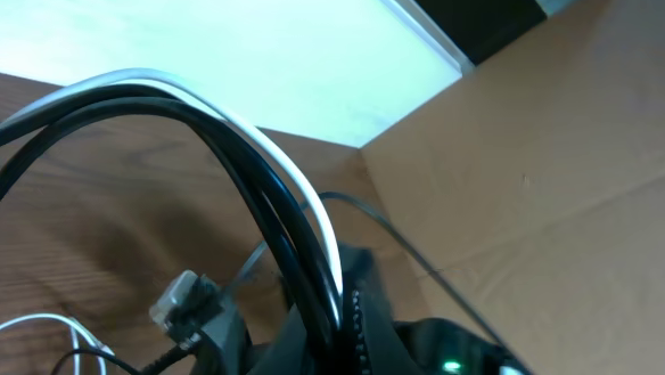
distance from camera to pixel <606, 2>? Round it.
Roughly 30 in from the viewpoint.
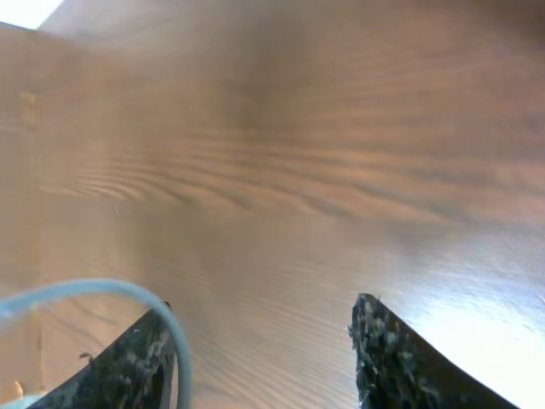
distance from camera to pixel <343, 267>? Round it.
Roughly 10 in from the viewpoint.
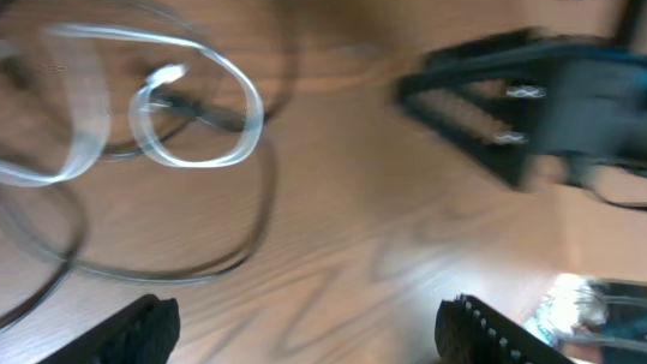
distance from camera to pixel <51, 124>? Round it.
Roughly 10 in from the viewpoint.
